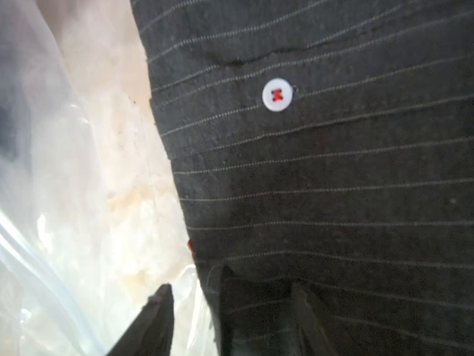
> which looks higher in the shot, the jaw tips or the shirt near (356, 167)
In the shot, the shirt near (356, 167) appears higher than the jaw tips.
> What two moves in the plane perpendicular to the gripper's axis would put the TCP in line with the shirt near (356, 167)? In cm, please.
Go 5.4 centimetres right and 4.8 centimetres up.
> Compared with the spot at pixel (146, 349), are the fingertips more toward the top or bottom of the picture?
The fingertips are closer to the top edge than the spot at pixel (146, 349).
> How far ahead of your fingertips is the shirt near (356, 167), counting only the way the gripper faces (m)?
About 0.024 metres.
